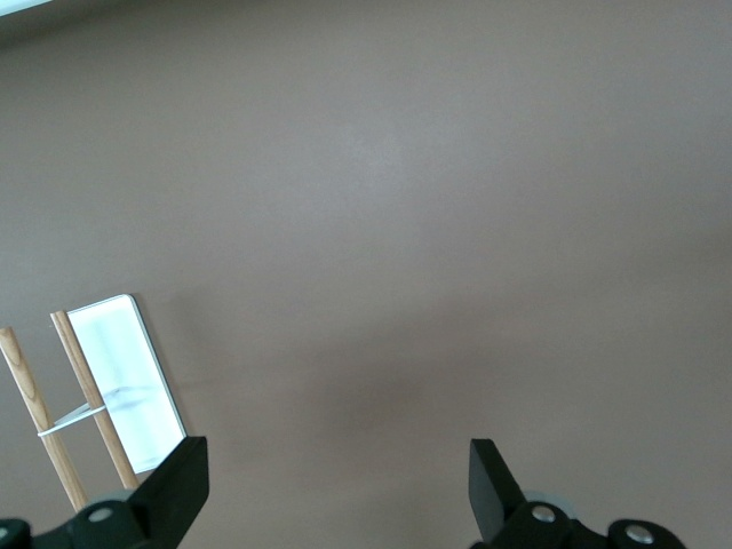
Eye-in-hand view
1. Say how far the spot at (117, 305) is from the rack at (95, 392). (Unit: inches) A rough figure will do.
Somewhere around 5in.
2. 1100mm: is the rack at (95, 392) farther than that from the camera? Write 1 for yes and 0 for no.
0
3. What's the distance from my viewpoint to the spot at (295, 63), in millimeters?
Approximately 542mm.
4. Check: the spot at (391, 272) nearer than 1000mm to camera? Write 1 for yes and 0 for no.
1
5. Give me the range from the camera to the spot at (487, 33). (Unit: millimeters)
530mm, roughly.
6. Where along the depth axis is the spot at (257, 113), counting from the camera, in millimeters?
The depth is 551mm.
